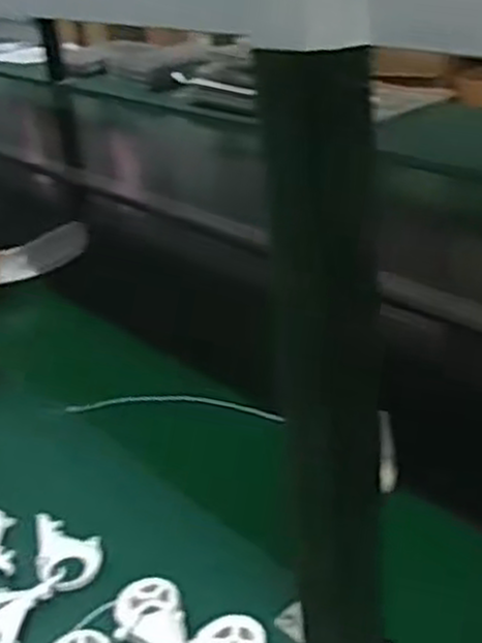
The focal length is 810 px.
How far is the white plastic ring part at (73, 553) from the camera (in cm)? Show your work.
Opposite edges: (59, 520), (60, 593)
Physical size: about 5.8 cm
Size in the image = sqrt((60 - 59)^2 + (593 - 520)^2) = 73 px
Depth = focal length * physical size / size in the image = 810 * 5.8 / 73 = 64.4 cm
